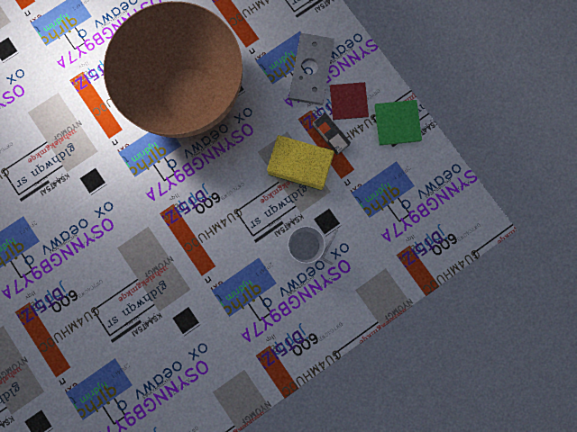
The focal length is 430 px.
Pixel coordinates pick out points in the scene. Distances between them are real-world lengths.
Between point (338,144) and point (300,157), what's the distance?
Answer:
About 7.6 cm
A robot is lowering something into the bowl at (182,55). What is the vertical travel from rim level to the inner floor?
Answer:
About 11.3 cm
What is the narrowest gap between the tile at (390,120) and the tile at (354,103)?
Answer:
About 1.3 cm
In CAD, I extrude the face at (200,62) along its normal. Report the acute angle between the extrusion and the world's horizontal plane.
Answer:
About 47 deg
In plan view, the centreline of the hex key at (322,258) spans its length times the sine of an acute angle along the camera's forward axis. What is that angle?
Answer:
About 62 deg
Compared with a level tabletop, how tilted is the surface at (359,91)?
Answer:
About 0 deg
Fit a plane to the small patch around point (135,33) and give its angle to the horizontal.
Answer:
About 74 deg
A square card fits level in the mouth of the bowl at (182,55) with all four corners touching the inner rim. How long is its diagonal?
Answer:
About 21.8 cm
